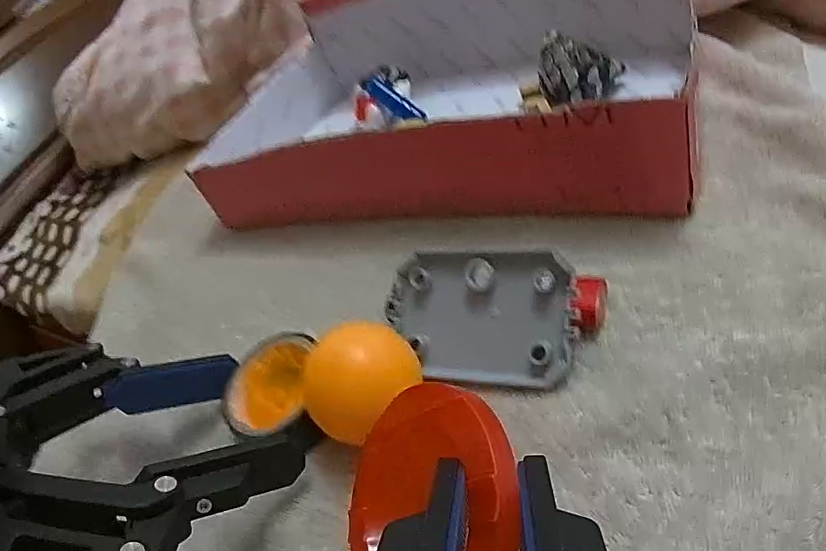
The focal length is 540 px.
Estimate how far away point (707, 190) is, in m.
0.208
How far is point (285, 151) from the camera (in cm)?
23.3
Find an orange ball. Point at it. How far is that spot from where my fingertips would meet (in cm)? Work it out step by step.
Where the fingertips would meet: at (498, 483), depth ≈ 12.9 cm
Orange ball: at (361, 366), depth ≈ 15.3 cm
Forward = object depth - fingertip depth = 15.3 - 12.9 = 2.4 cm
Right of the fingertips ≈ -4.0 cm
Down from the fingertips ≈ -2.8 cm
Distance = √(forward² + right² + down²) = √(2.4² + (-4.0)² + (-2.8)²) = 5.4 cm
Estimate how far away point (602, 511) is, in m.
0.143
